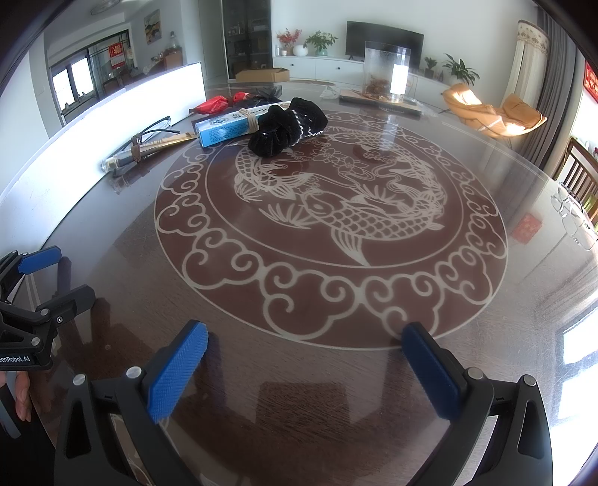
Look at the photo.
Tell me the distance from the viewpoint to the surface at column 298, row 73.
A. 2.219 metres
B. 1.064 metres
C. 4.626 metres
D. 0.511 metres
A
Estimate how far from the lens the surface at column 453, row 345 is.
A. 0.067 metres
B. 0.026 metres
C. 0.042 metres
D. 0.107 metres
D
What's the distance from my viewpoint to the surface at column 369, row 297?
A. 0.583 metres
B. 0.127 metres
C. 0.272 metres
B
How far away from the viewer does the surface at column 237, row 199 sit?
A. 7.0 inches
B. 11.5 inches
A
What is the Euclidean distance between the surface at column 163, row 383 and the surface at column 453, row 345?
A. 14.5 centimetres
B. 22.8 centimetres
A
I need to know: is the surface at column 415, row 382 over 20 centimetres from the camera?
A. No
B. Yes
A
